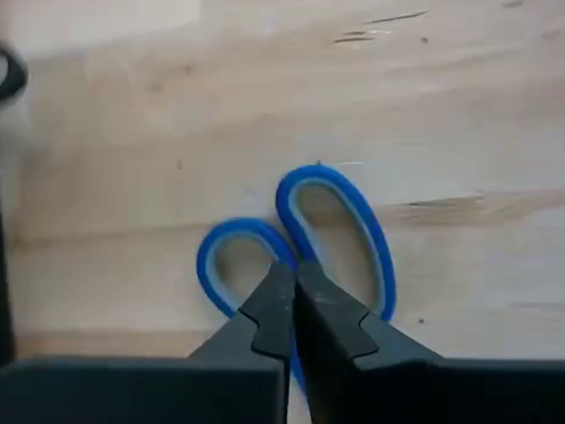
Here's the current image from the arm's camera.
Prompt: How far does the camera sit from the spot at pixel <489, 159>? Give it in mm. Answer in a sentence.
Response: The camera sees the spot at pixel <489, 159> at a depth of 156 mm.

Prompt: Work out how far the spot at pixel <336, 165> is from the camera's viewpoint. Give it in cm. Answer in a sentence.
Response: The depth of the spot at pixel <336, 165> is 16.2 cm.

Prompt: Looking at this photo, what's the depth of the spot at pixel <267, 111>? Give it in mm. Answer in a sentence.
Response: The spot at pixel <267, 111> appears at a camera distance of 165 mm.

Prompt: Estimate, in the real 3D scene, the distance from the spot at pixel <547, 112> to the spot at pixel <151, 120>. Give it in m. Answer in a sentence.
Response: The spot at pixel <547, 112> and the spot at pixel <151, 120> are 0.164 m apart.

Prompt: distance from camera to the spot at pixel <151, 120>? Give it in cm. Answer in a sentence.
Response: Along the camera's viewing axis, the spot at pixel <151, 120> is 17.1 cm out.

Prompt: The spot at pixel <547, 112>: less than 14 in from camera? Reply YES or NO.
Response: YES

